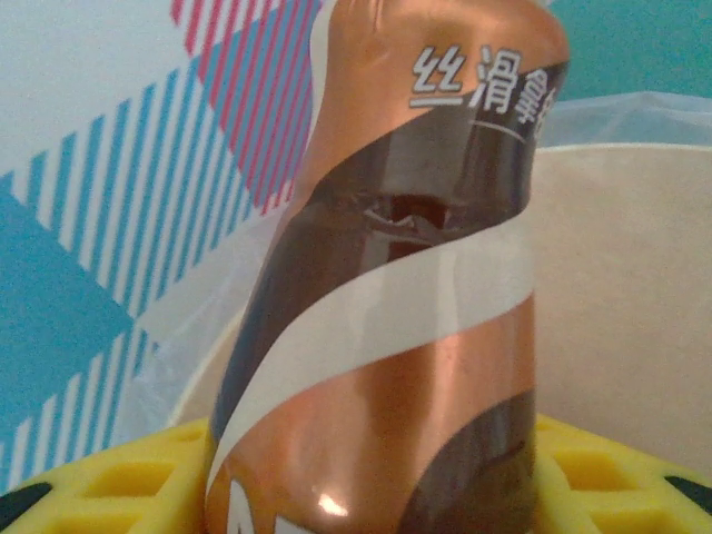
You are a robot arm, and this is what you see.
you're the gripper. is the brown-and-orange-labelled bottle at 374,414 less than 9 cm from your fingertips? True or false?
True.
